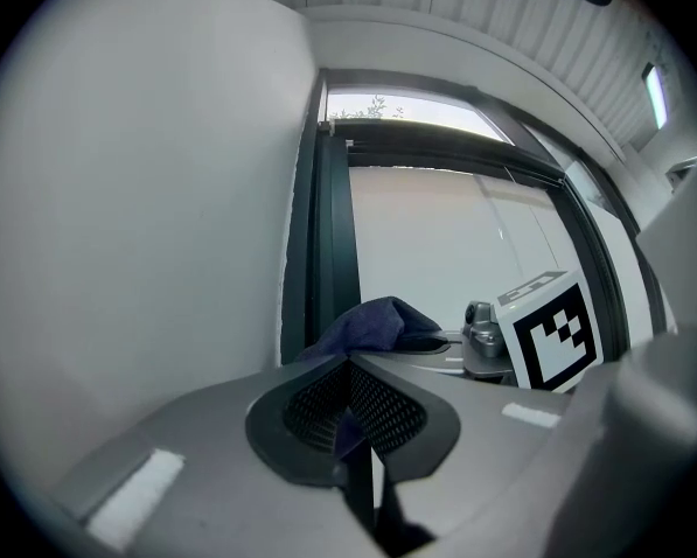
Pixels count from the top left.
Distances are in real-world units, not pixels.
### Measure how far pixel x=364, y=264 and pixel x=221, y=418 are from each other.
~28.0 centimeters

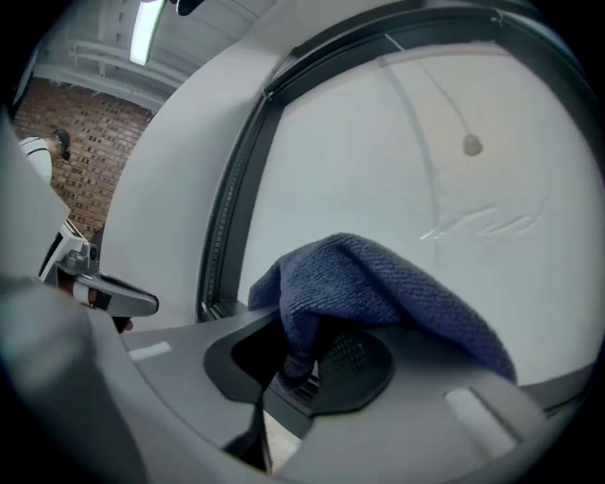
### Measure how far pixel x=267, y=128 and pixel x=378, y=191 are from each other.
~44.7 centimeters

